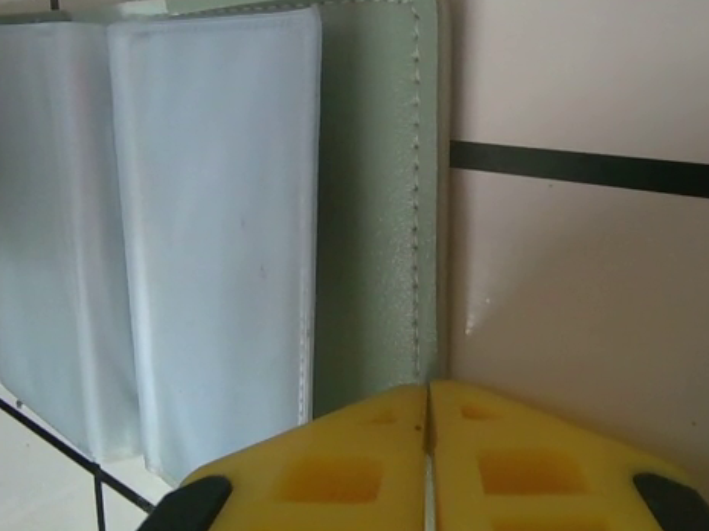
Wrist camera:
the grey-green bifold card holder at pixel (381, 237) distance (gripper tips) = 29 millimetres
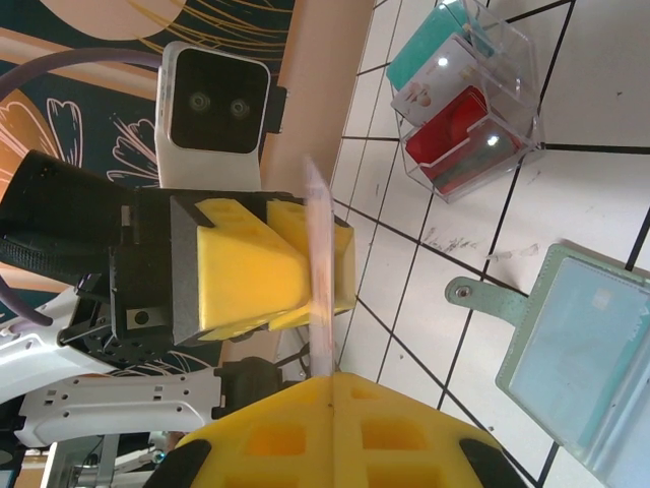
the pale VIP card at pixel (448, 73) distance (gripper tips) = 281 millimetres
